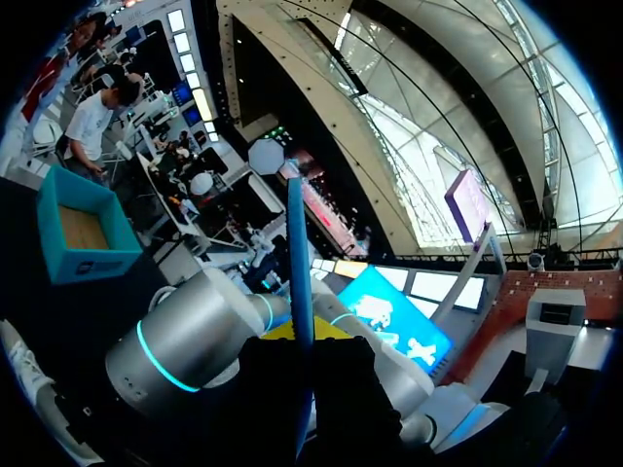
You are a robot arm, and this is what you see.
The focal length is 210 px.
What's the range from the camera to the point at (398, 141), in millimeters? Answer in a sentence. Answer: The depth of the point at (398, 141) is 4700 mm.
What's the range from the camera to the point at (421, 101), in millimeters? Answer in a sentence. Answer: The depth of the point at (421, 101) is 3534 mm.
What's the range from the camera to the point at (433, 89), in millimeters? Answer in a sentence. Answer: The depth of the point at (433, 89) is 3171 mm.
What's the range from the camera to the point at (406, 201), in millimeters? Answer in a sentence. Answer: The depth of the point at (406, 201) is 5369 mm.
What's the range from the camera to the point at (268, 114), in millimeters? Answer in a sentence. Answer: The depth of the point at (268, 114) is 6132 mm.
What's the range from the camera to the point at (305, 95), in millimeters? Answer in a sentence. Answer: The depth of the point at (305, 95) is 4824 mm.
